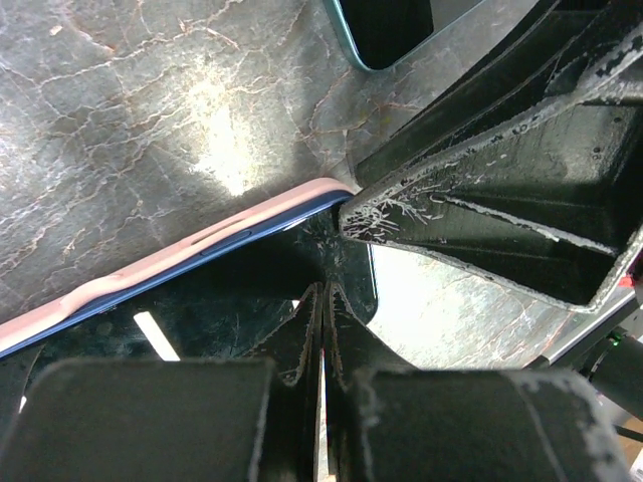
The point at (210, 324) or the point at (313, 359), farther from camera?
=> The point at (210, 324), I'd say.
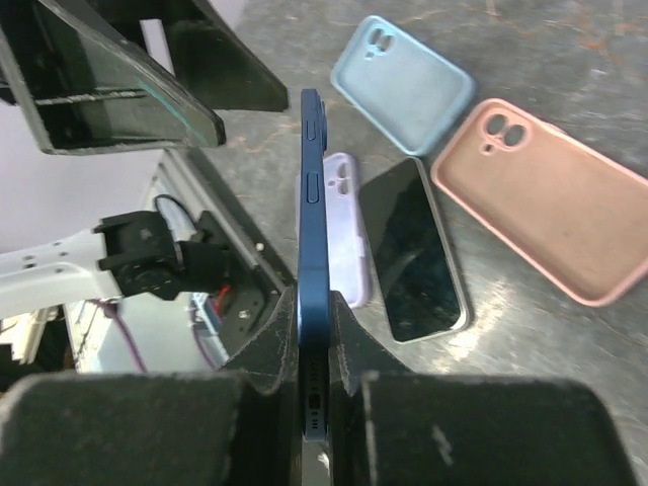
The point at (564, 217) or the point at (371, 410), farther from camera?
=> The point at (564, 217), I'd say.
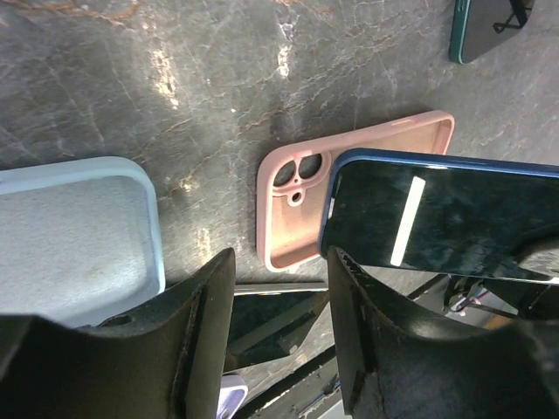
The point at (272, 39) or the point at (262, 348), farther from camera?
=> The point at (262, 348), I'd say.
